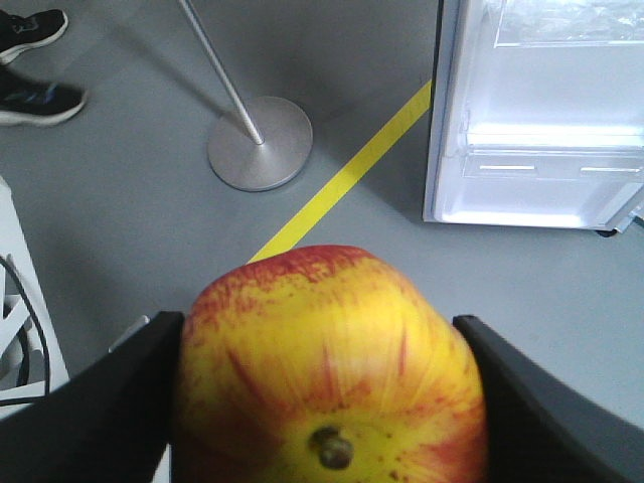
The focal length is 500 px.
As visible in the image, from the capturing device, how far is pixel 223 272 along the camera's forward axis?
1.176 m

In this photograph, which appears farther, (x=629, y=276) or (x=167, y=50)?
(x=167, y=50)

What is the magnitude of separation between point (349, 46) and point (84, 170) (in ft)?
2.661

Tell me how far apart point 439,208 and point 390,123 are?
41.9 centimetres

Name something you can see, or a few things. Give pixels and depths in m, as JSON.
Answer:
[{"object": "round-based stand", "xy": [260, 151], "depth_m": 1.269}]

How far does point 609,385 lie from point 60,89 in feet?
5.167

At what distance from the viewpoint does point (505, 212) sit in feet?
3.173

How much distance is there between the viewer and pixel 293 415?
0.284ft

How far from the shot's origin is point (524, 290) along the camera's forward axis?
1056 mm

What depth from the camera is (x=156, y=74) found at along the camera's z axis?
1483 mm

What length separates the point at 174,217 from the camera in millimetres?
1260

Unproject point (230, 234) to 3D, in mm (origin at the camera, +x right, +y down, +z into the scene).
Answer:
(-215, 29, 1216)

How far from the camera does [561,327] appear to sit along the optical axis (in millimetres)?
1013

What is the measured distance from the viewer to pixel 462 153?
737mm

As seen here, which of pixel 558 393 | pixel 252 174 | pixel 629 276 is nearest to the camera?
pixel 558 393

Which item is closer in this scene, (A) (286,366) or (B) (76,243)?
(A) (286,366)

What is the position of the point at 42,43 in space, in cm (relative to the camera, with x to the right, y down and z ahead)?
(-87.7, -57.1, 160.2)

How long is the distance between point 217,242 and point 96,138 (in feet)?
1.683
